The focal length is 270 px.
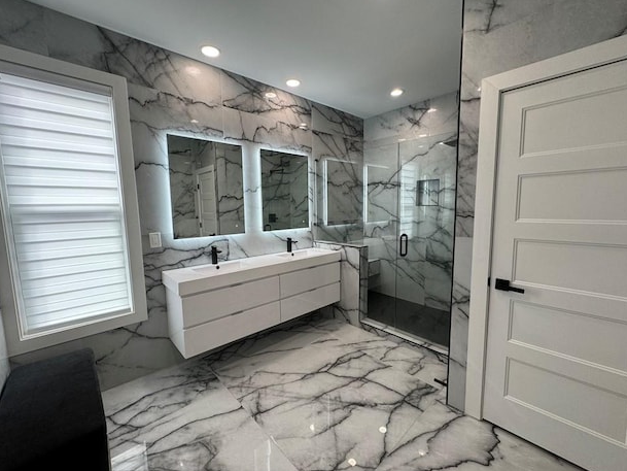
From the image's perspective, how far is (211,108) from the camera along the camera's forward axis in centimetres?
257

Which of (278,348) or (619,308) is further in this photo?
(278,348)

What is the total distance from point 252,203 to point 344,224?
152 cm

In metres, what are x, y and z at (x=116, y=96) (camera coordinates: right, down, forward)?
(-1.49, -1.05, 2.02)

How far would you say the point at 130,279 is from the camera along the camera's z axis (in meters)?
2.15

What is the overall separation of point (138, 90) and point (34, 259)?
4.78 ft

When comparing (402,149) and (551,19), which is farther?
(402,149)

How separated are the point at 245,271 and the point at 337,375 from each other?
3.91 feet

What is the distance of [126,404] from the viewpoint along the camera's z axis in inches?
77.8

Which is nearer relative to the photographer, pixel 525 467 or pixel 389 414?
pixel 525 467

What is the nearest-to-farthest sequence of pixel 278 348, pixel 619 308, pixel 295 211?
pixel 619 308, pixel 278 348, pixel 295 211

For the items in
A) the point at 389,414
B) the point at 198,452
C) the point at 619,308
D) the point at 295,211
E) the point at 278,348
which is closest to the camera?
the point at 619,308

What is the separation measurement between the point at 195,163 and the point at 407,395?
2.66 m

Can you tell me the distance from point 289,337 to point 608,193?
274 cm

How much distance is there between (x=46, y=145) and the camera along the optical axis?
5.89 feet

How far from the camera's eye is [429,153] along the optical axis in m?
3.45

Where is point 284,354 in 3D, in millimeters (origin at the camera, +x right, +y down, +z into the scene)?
(-290, 1174, 2669)

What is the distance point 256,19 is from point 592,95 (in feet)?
6.68

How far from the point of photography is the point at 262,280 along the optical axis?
251 cm

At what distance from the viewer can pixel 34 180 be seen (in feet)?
5.82

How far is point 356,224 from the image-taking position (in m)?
4.14

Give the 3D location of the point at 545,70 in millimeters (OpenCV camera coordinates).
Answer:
(1183, -843, 1387)

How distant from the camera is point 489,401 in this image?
1.75m
